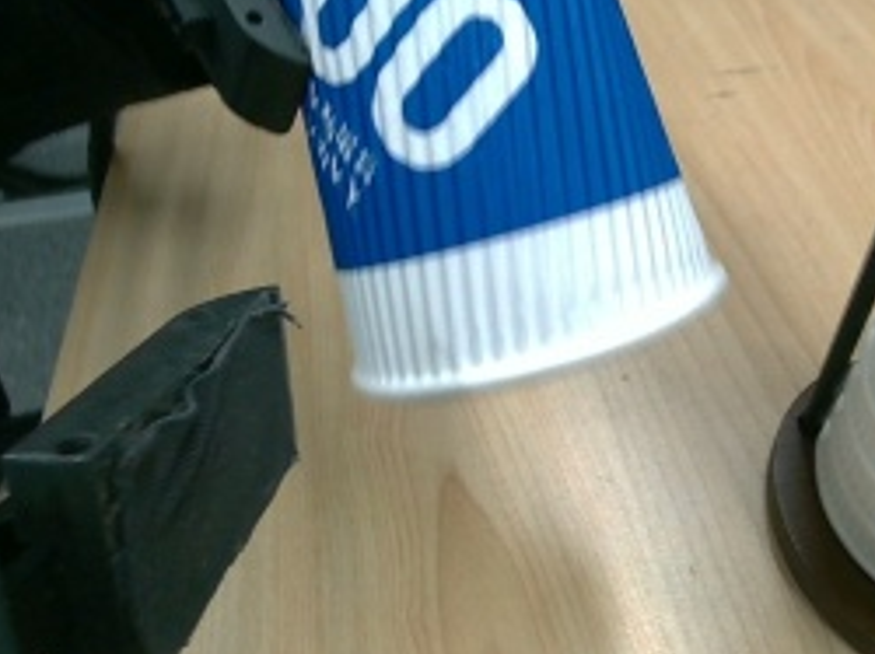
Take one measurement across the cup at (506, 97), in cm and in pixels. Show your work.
Actual span ≈ 6.0 cm
Edges: (310, 136), (643, 71)
Span in pixels = √((643 − 310)² + (136 − 71)²) = 339 px
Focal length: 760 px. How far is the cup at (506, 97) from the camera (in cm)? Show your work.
Depth = focal length × actual span / span in pixels = 760 × 6.0 / 339 = 13.5 cm
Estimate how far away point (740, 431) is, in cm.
24.6
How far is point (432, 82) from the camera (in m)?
0.122
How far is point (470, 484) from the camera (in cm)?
23.4
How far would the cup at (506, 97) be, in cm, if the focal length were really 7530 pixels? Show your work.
Depth = focal length × actual span / span in pixels = 7530 × 6.0 / 339 = 133.3 cm
